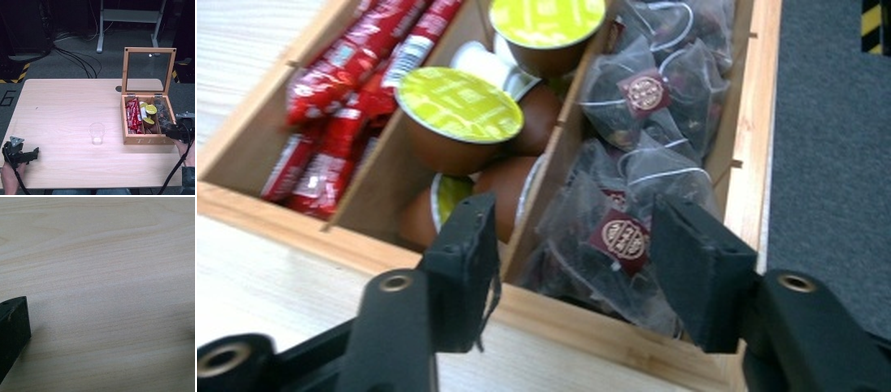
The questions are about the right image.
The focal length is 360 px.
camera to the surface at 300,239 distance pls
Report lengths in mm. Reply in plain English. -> In camera coordinates, the surface at 300,239 has a depth of 133 millimetres.
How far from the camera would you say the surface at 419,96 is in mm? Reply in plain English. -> The surface at 419,96 lies at roughly 140 millimetres from the camera.
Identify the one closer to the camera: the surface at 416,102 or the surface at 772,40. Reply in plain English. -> Of the surface at 772,40 and the surface at 416,102, the one nearer the lens is the surface at 416,102.
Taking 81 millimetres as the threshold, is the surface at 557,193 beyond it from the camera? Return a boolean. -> true
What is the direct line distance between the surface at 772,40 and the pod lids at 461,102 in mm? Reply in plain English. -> Between the surface at 772,40 and the pod lids at 461,102, the distance is 142 millimetres.
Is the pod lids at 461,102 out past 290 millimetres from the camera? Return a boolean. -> false
